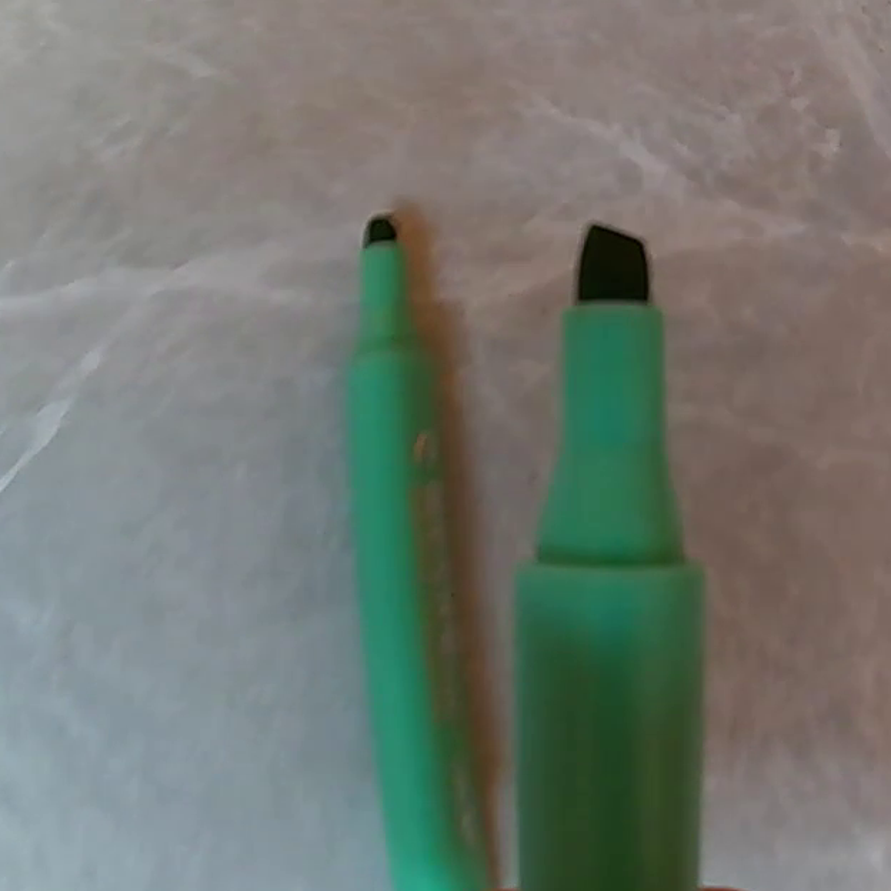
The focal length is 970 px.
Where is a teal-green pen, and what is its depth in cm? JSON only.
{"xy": [409, 636], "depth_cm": 14.3}
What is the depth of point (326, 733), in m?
0.150
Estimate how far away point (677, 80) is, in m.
0.175
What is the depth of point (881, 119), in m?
0.175
